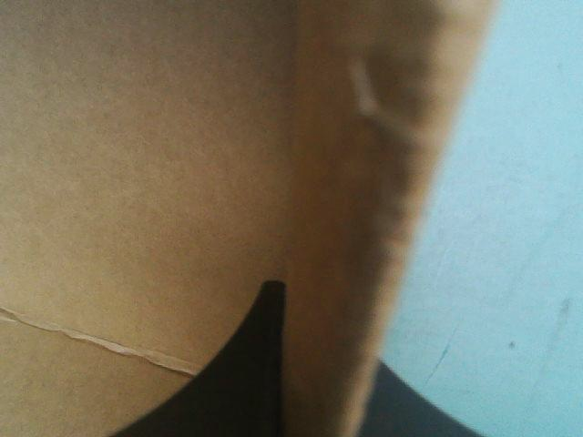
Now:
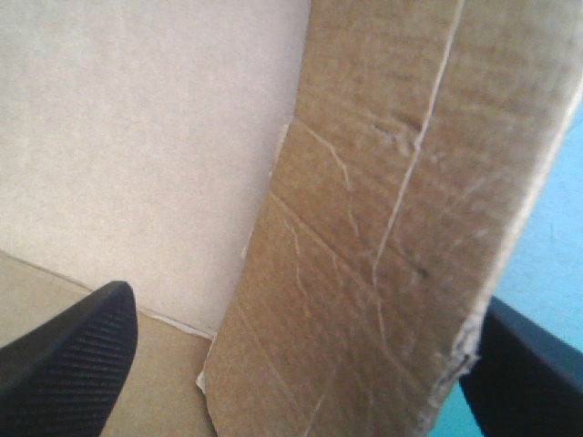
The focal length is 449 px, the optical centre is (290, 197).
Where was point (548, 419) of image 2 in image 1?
on the gripper
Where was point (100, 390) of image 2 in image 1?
on the gripper
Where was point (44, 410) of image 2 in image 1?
on the gripper
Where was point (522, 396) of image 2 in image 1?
on the gripper
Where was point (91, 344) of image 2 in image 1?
on the gripper
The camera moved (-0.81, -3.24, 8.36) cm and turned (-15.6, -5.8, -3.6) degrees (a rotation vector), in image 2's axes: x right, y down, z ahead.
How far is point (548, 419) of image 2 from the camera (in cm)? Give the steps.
In image 1: it moves with the camera, so can't triangulate
Depth by eye ≈ 8.1 cm
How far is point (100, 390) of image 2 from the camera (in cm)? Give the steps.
In image 1: it moves with the camera, so can't triangulate
Depth by eye ≈ 10.3 cm
